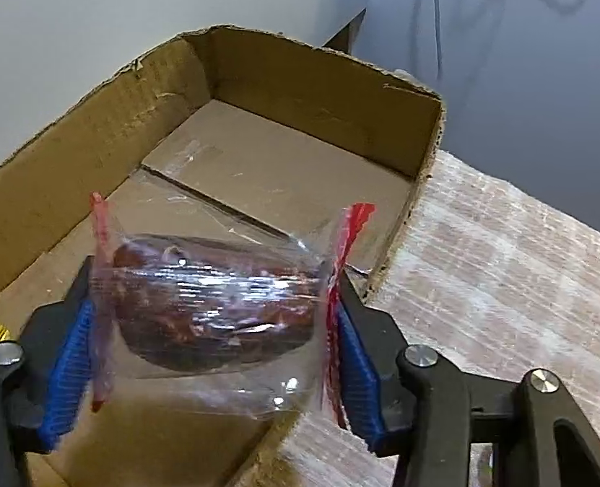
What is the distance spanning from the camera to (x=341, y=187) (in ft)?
0.842

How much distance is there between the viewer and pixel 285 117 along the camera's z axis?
281mm

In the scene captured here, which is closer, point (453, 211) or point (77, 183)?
point (77, 183)

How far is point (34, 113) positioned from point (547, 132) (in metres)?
0.697

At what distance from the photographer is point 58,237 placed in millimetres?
225

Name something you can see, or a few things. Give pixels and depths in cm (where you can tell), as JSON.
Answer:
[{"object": "box", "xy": [32, 169], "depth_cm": 19.5}, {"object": "clear-wrapped dark red snack", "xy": [213, 306]}]

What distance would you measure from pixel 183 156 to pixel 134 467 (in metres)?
0.181

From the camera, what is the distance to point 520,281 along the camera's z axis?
22.9 cm

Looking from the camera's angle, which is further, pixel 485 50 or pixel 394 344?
pixel 485 50

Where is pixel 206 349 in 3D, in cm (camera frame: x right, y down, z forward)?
(-1.7, 2.1, 8.5)

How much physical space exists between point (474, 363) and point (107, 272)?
0.180 metres

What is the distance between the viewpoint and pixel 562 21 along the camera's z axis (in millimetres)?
488

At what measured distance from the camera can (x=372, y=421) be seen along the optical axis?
7.7 centimetres

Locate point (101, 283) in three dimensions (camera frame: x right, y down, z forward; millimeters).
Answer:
(-42, 10, 90)

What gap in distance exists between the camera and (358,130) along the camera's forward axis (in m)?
0.261

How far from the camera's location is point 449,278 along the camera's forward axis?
9.07 inches

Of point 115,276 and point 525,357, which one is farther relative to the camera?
point 525,357

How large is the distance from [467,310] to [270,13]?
36.7cm
